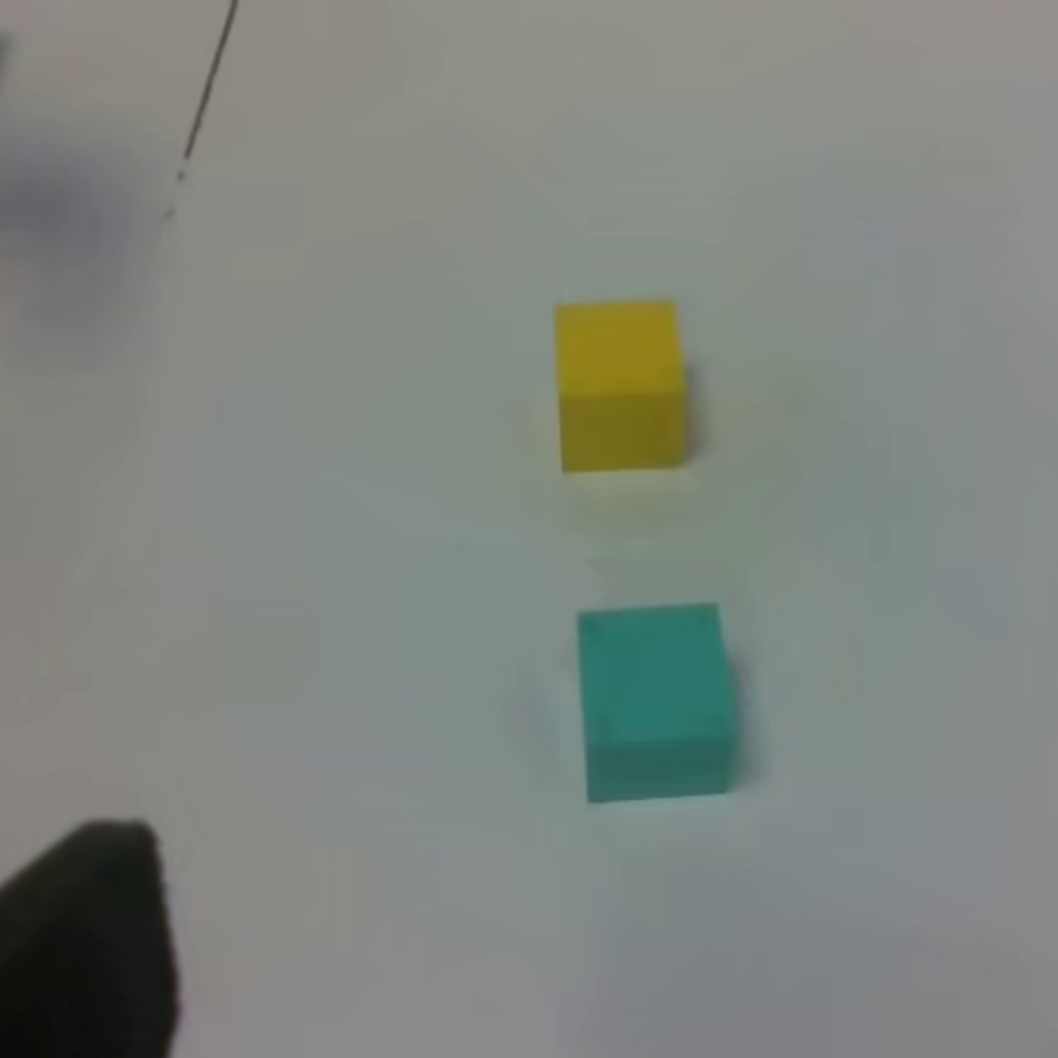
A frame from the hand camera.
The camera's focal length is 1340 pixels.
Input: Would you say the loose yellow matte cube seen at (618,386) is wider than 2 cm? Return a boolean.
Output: true
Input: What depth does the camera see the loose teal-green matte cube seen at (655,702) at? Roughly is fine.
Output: 35 cm
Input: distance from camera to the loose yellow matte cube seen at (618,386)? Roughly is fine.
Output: 41 cm
